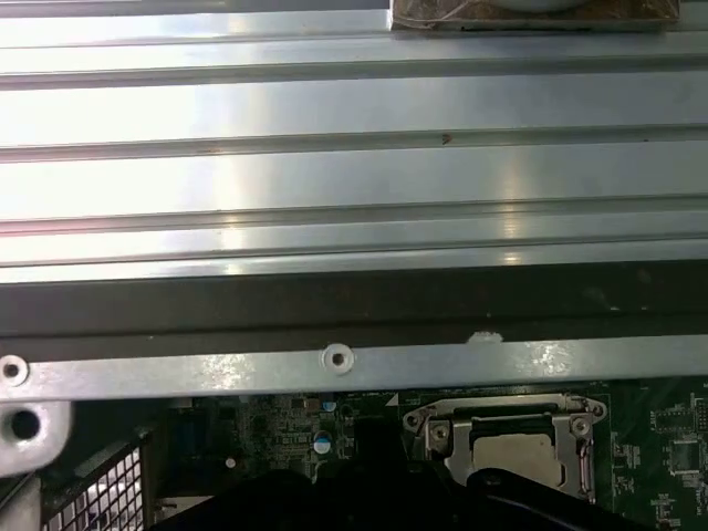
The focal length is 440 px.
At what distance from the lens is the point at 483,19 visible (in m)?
0.237

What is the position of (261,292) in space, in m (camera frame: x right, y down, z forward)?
(-0.014, 0.003, 0.067)

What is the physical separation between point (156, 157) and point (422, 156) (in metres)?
0.147

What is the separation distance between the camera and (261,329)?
0.067m

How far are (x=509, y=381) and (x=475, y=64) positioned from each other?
22.6 centimetres

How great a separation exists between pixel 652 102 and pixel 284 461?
0.281 metres

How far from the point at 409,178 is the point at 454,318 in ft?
0.619

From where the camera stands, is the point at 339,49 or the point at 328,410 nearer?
the point at 328,410

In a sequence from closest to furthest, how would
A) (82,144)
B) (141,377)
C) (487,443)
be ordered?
(141,377) → (487,443) → (82,144)

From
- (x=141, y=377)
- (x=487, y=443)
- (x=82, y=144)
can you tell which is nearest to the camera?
(x=141, y=377)

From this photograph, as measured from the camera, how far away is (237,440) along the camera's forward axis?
0.214 metres

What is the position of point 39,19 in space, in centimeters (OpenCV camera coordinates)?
(-16.9, -13.6, 23.6)

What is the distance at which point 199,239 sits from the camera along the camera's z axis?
241mm

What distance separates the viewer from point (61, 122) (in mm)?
236

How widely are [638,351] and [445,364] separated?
0.102 ft

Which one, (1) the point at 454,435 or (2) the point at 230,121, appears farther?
(2) the point at 230,121

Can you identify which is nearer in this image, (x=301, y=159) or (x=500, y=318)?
(x=500, y=318)

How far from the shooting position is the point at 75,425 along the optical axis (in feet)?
0.229

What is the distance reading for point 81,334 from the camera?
0.217ft

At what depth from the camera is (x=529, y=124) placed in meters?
0.246

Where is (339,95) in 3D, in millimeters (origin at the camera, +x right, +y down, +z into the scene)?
(-7, -97, 243)

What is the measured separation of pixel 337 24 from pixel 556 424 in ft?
0.786

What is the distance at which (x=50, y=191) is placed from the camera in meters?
0.238
